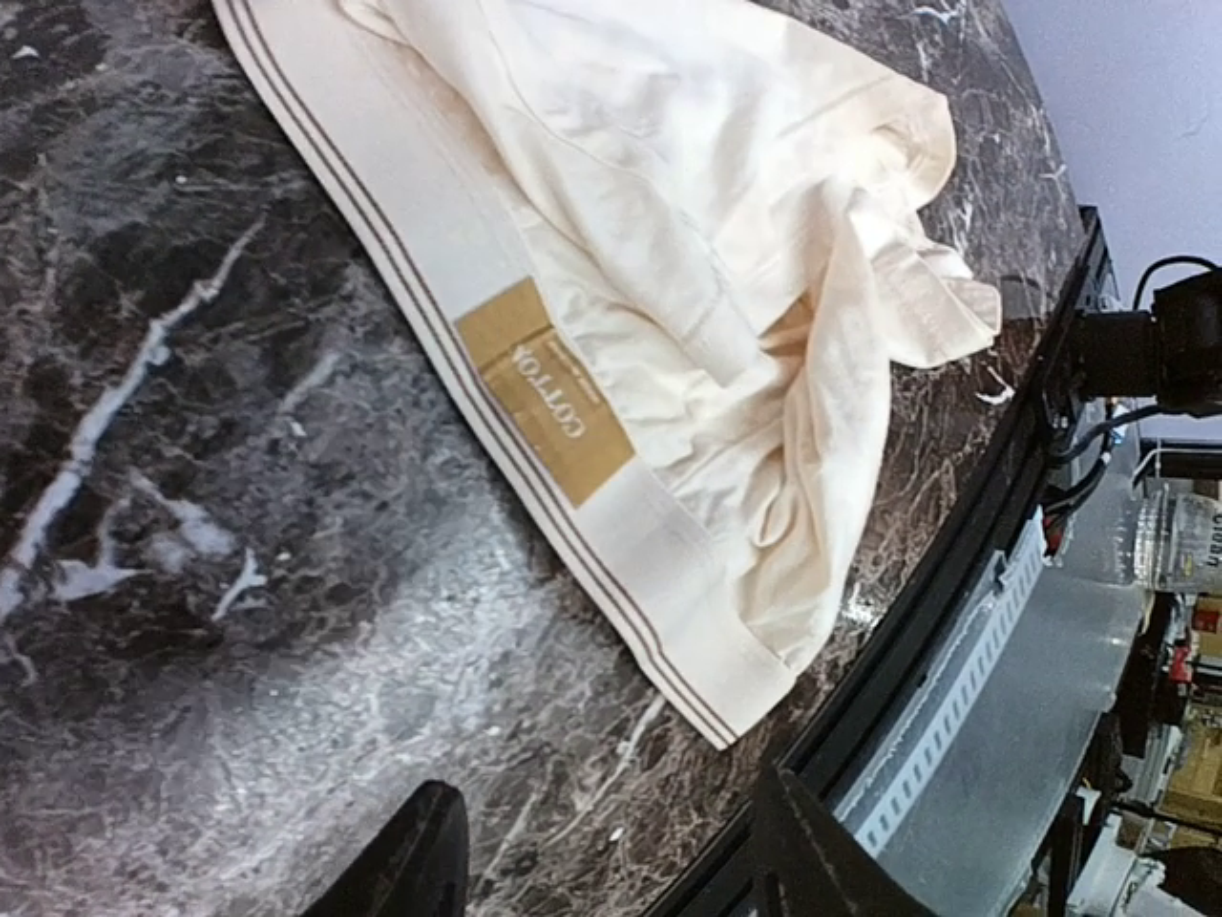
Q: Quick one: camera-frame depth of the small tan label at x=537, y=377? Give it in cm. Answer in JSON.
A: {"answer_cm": 16.2}
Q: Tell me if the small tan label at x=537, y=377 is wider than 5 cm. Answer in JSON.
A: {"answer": false}
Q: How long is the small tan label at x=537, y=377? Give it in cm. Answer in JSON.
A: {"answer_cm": 5.5}
